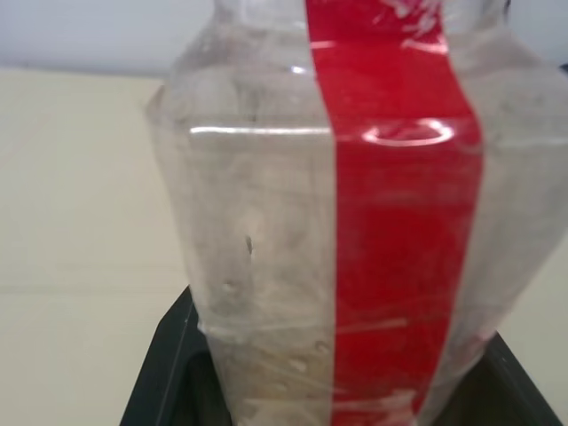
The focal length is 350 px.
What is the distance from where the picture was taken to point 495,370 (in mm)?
66

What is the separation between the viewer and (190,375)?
0.194ft

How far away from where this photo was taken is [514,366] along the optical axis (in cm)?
6.5

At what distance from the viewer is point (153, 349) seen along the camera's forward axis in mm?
70
